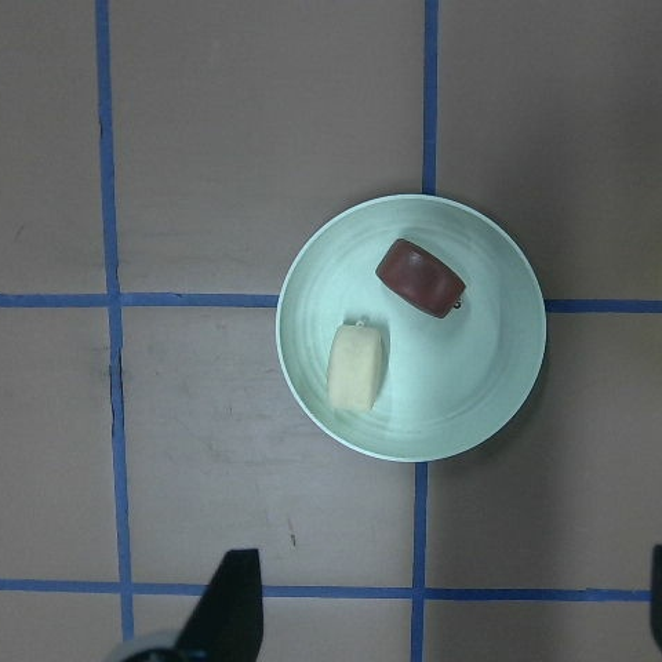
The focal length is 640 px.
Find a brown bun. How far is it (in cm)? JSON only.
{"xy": [421, 277], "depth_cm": 44.9}
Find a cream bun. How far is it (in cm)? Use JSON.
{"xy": [353, 367], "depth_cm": 45.8}
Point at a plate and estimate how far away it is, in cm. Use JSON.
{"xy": [482, 381], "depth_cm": 49.8}
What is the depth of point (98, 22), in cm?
46.8
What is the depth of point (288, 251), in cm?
49.0
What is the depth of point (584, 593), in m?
0.524
